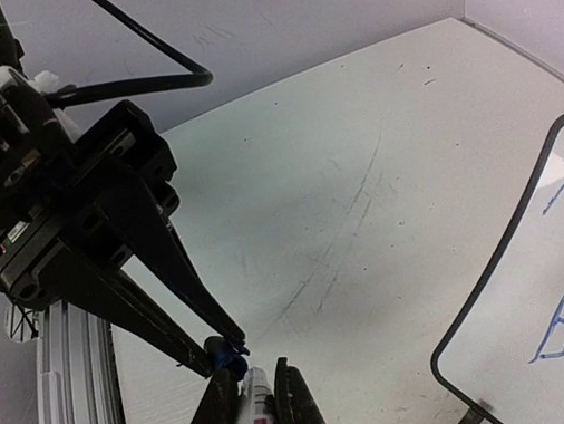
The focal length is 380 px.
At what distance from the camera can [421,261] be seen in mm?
357

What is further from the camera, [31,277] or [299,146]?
[299,146]

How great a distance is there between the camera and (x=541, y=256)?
0.199 m

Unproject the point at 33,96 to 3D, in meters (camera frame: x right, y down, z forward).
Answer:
(-0.053, -0.024, 0.067)

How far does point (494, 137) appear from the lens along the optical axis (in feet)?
1.414

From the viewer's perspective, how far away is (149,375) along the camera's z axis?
342 millimetres

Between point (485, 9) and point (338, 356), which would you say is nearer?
point (338, 356)

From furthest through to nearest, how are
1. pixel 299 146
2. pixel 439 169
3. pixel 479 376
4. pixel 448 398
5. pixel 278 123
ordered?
pixel 278 123 → pixel 299 146 → pixel 439 169 → pixel 448 398 → pixel 479 376

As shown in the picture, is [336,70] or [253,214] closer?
[253,214]

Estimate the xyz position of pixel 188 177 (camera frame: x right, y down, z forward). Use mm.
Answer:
(-127, -46, 511)

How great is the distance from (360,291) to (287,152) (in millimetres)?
221

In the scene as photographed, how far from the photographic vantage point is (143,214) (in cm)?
13.8

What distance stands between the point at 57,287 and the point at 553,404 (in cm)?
29.6

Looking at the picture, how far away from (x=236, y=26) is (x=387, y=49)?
10.25 inches

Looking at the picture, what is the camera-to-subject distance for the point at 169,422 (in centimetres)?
30.8

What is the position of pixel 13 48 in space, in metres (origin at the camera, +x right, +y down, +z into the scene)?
(-0.131, -0.080, 0.144)

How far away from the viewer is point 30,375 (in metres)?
0.352

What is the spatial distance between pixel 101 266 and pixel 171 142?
1.546ft

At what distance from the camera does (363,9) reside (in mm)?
593

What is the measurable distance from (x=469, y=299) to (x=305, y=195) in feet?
0.796

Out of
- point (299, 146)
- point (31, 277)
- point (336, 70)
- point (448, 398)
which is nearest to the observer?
point (31, 277)

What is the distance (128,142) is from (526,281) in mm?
240

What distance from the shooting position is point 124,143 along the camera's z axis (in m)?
0.156
